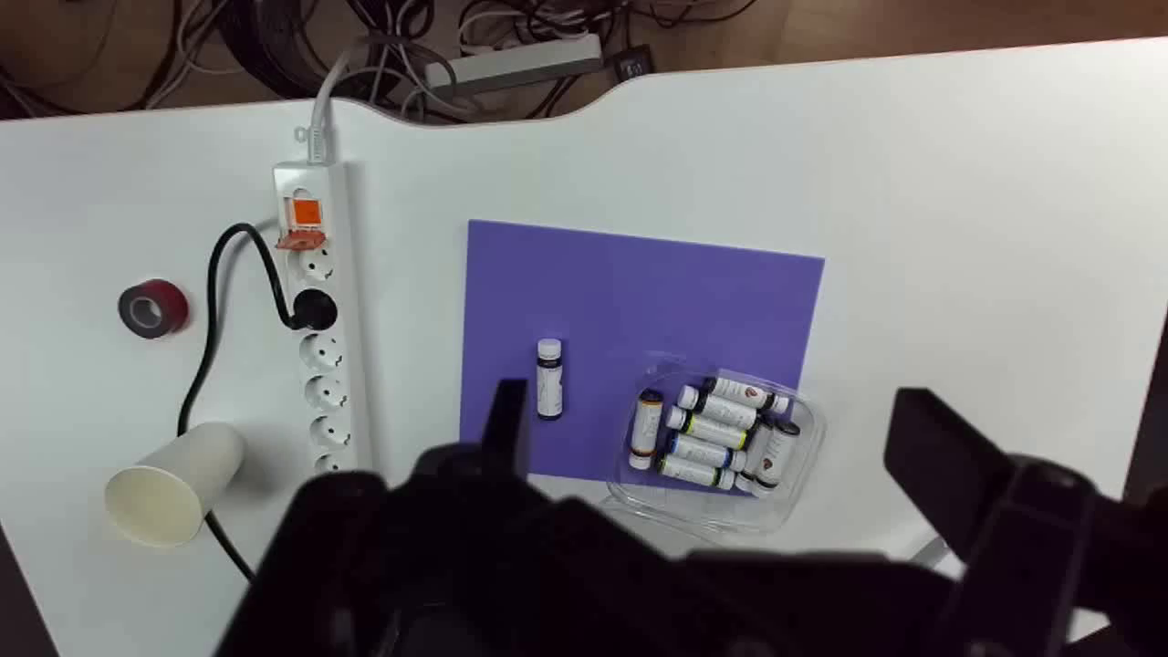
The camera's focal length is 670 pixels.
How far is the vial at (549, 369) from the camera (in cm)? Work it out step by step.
Real span ≈ 8.1 cm
Edge pixels: (549, 338), (549, 420)
Apparent span = 420 - 338 = 82 px
Depth = focal length · real span / apparent span = 670 · 8.1 / 82 = 66.2 cm
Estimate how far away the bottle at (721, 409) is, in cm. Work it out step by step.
Real span ≈ 7.6 cm
Edge pixels: (680, 395), (755, 422)
Apparent span = √((755 - 680)² + (422 - 395)²) = 80 px
Depth = focal length · real span / apparent span = 670 · 7.6 / 80 = 63.6 cm
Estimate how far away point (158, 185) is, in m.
0.605
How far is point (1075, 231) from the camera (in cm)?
59.5
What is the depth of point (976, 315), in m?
0.623
